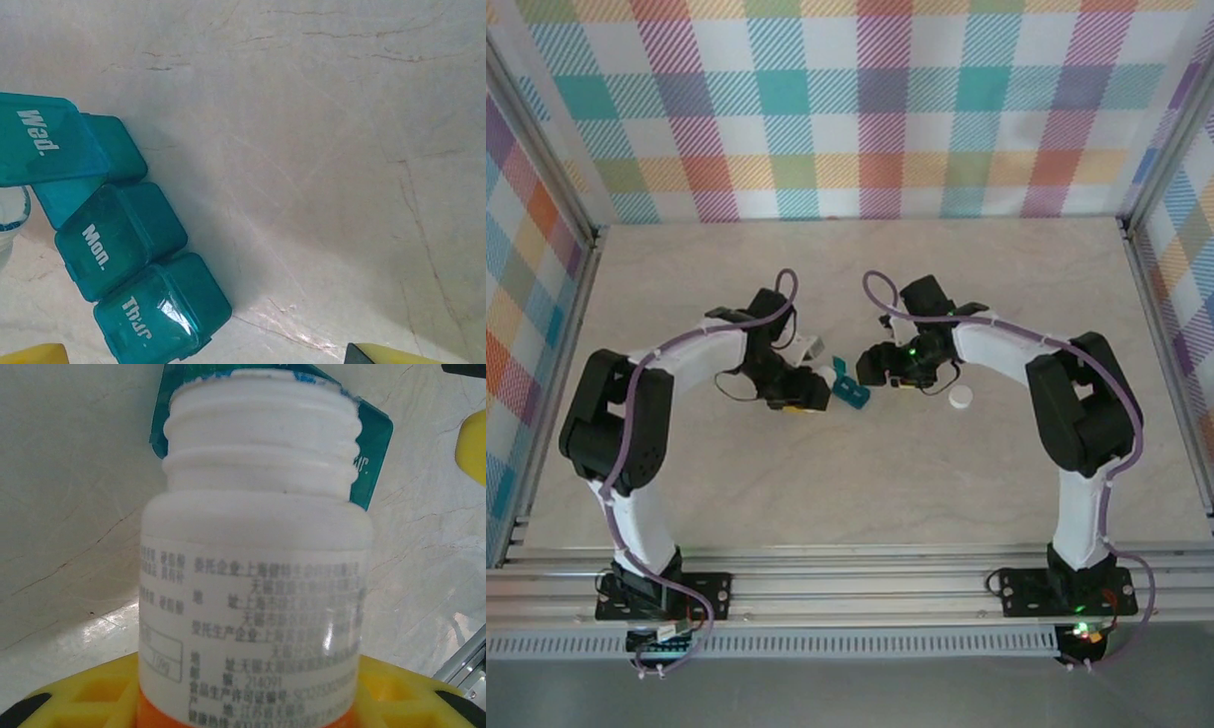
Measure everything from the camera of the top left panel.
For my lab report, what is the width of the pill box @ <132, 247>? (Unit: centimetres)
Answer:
2.9 centimetres
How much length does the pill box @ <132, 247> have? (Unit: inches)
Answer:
1.7 inches
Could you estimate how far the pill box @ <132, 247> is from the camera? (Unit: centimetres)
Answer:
12.0 centimetres
